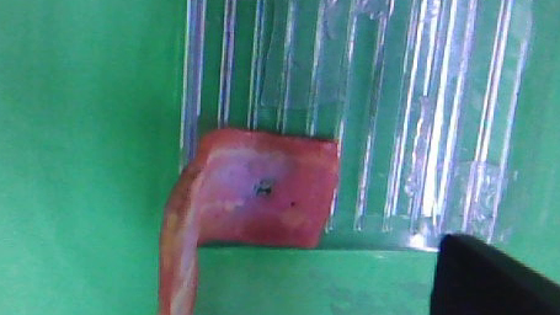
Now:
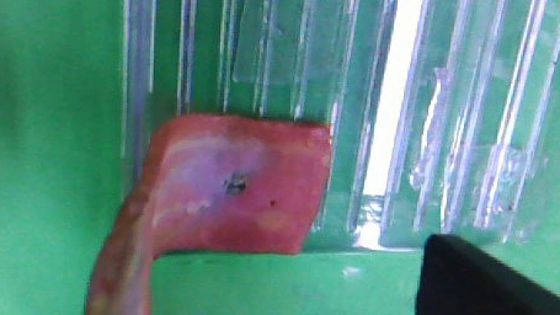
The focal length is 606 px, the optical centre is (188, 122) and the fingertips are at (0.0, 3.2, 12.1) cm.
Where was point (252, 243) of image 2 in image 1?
[277, 237]
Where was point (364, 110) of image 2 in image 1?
[365, 130]
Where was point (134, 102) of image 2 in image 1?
[186, 121]
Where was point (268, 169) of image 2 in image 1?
[289, 175]
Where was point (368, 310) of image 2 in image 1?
[370, 289]
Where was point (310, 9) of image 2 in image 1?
[320, 49]
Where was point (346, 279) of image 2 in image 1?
[352, 267]
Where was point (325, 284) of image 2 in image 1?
[335, 270]
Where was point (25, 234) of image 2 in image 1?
[98, 226]
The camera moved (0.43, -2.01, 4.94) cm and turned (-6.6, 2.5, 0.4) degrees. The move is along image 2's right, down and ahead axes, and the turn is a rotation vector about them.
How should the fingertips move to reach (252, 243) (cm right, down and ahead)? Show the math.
Same point in image 1: (277, 237)
Lens distortion: small
Corrected for the turn = (277, 237) rotated by (6.6, -2.5, -0.4) degrees = (250, 165)
Shift in y = 165 − 243 = -78 px
Pixels from centre = 165 − 122 = 43 px
Depth = (focal length × move down − pixels from centre × move ahead) ÷ shift = (606 × (-2.01) − 43 × 4.94) ÷ (-78) = (-1218.06 − 212.42) ÷ (-78) = -1430.48 ÷ (-78) = 18.3 cm
Right of the camera = (x − centre x) × depth ÷ focal length = (252 − 188) × 18.3 ÷ 606 = 1.9 cm
Down from the camera = (y − centre y) × depth ÷ focal length = (243 − 122) × 18.3 ÷ 606 = 3.7 cm
From the fingertips = (right, down, depth) − fingertips = (1.9, 3.7, 18.3) − (0.0, 3.2, 12.1) = (1.9, 0.5, 6.2) cm
Would the fingertips close on that exact spot? no
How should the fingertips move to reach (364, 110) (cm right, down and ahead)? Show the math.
Same point in image 1: (365, 130)
Lens distortion: small
Corrected for the turn = (365, 130) rotated by (6.6, -2.5, -0.4) degrees = (337, 59)
Shift in y = 59 − 110 = -51 px
Pixels from centre = 59 − 122 = -63 px
Depth = (focal length × move down − pixels from centre × move ahead) ÷ shift = (606 × (-2.01) − (-63) × 4.94) ÷ (-51) = (-1218.06 − (-311.22)) ÷ (-51) = -906.84 ÷ (-51) = 17.8 cm
Right of the camera = (x − centre x) × depth ÷ focal length = (364 − 188) × 17.8 ÷ 606 = 5.2 cm
Down from the camera = (y − centre y) × depth ÷ focal length = (110 − 122) × 17.8 ÷ 606 = -0.4 cm
From the fingertips = (right, down, depth) − fingertips = (5.2, -0.4, 17.8) − (0.0, 3.2, 12.1) = (5.2, -3.6, 5.7) cm
Would the fingertips close on that exact spot? no
